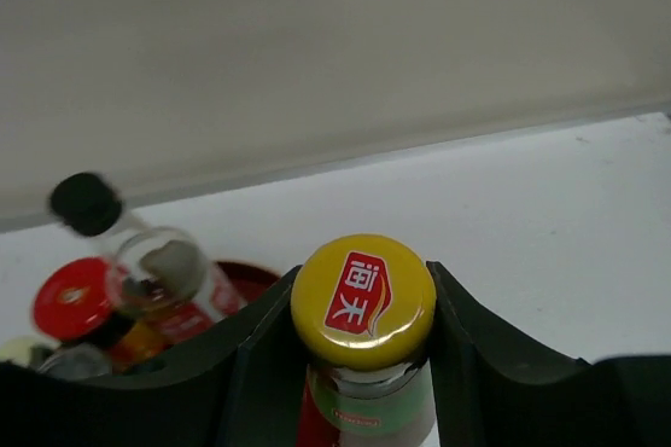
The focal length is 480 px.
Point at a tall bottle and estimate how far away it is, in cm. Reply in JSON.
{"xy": [163, 282], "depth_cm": 30.6}
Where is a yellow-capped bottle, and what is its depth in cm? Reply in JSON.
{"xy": [365, 292], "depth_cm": 11.4}
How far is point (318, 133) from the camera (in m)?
0.57
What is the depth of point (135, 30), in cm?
43.0
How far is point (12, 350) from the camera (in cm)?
36.1
